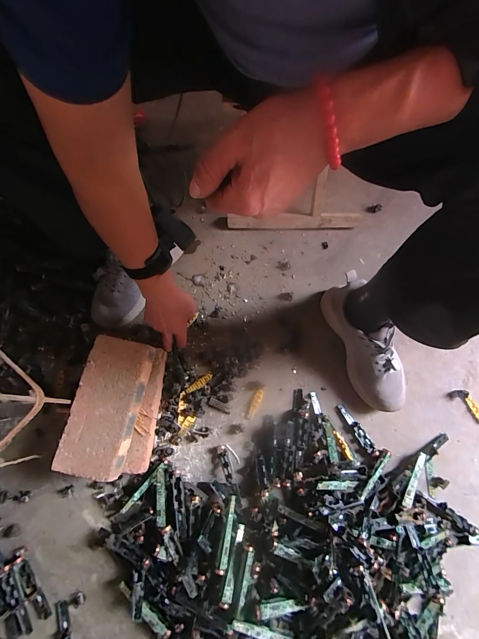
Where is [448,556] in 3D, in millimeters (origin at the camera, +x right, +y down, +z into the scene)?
(353, 401, 493)

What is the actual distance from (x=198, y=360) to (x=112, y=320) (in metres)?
0.191

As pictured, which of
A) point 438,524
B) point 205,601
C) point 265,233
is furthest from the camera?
point 265,233

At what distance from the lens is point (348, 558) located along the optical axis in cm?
44.6

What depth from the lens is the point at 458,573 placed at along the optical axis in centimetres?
48.8

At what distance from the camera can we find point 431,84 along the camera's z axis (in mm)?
175

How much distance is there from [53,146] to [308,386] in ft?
1.753

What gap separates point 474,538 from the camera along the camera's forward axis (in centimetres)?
48.8

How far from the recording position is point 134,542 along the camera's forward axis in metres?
0.493

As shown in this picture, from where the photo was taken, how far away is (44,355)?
0.589 m

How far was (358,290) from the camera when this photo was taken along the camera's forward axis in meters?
0.527

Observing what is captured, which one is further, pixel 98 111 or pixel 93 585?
pixel 93 585

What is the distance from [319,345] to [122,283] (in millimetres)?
416

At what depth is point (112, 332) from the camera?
23.41 inches

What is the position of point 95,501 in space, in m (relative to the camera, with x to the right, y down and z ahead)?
(-0.257, 0.326, 0.523)

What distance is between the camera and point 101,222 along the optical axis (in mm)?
344

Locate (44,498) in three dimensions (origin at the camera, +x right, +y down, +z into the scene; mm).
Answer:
(-351, 322, 526)

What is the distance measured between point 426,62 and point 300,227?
531mm

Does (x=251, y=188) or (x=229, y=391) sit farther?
(x=229, y=391)

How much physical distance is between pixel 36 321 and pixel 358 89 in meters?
0.658

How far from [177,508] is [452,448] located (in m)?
0.512

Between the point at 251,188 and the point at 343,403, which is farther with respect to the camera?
the point at 343,403

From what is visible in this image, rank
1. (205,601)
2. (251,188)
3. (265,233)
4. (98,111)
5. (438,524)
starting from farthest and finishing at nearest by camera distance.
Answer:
(265,233) → (438,524) → (205,601) → (98,111) → (251,188)
